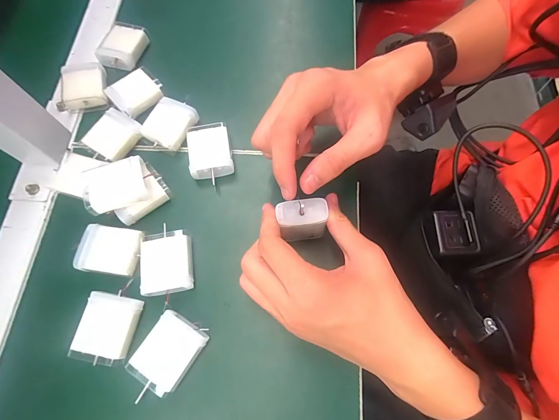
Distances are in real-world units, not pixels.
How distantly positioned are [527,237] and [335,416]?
263 mm

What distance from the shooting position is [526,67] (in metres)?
0.352

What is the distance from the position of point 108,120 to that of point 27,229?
0.130m

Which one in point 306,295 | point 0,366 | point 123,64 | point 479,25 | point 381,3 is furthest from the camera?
point 381,3

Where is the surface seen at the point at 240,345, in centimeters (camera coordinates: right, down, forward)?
(-3.1, 11.2, 24.7)

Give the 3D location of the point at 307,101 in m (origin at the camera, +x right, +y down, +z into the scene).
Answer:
(0.019, -0.073, 0.206)

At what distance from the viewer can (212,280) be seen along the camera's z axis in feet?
0.887

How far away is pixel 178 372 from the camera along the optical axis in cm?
22.9

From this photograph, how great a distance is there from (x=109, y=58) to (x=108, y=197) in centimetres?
18.3

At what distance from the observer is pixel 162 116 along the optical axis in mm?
316

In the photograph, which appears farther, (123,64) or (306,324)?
(123,64)

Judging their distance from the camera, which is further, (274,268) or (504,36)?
(504,36)

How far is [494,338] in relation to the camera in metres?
0.310

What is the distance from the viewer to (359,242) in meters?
0.230

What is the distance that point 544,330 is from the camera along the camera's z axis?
0.800 ft

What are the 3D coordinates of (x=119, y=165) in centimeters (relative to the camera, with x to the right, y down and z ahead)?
(-14.3, -4.0, 27.9)

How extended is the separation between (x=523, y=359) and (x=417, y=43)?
338mm

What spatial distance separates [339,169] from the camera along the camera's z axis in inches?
8.74

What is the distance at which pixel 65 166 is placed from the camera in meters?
0.308

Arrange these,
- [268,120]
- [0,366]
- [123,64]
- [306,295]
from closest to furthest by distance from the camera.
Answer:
[306,295] → [268,120] → [0,366] → [123,64]

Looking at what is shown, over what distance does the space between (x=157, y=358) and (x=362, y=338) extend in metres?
0.156

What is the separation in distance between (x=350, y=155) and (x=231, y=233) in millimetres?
134

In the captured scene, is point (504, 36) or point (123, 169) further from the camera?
point (504, 36)
